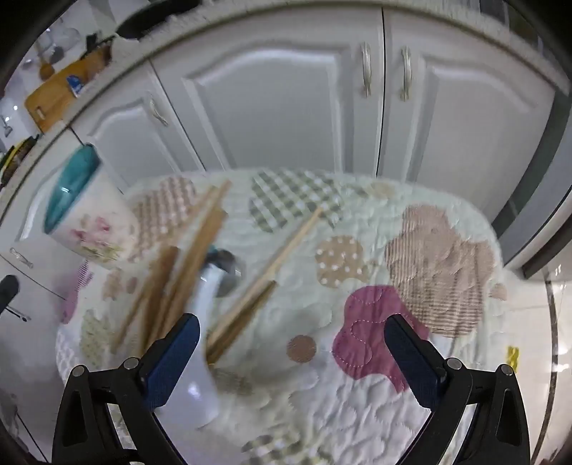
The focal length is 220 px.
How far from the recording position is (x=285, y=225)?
0.214 meters

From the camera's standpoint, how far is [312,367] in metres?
0.136

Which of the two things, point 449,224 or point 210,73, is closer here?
point 449,224

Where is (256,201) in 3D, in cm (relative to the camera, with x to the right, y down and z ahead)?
(-3.6, -5.9, 24.1)

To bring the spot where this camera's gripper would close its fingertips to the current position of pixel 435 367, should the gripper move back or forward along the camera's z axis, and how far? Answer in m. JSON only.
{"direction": "back", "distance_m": 0.070}

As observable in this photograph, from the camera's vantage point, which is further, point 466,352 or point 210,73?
point 210,73

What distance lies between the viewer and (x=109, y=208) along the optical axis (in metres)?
0.200

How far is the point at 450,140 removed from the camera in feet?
1.223

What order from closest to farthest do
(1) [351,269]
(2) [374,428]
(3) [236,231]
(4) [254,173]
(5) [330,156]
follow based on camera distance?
(2) [374,428], (1) [351,269], (3) [236,231], (4) [254,173], (5) [330,156]

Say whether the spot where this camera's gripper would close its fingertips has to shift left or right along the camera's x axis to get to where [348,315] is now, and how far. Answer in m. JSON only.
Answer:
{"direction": "right", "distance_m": 0.044}

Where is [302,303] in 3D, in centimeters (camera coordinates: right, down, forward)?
(1.1, 3.8, 16.5)

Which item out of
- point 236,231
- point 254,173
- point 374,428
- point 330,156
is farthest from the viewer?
point 330,156

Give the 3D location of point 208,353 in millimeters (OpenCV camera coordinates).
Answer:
(-62, 77, 151)

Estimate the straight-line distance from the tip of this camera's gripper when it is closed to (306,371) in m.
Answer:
0.046

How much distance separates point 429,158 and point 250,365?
0.581 metres

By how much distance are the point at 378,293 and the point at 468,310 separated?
0.281 feet

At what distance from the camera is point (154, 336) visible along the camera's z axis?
16.3cm

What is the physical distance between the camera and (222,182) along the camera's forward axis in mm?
273

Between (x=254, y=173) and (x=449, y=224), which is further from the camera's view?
(x=254, y=173)

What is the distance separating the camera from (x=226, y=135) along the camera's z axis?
483 mm

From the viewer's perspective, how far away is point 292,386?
131 mm

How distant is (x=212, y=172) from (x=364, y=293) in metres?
0.261

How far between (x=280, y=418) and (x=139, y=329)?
152mm

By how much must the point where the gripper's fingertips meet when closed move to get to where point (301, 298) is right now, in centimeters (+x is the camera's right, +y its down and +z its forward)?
(0.9, -0.2, 3.9)

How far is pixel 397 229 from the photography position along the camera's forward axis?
0.191 meters

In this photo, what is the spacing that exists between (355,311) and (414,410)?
0.294ft

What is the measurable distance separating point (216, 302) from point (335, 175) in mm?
190
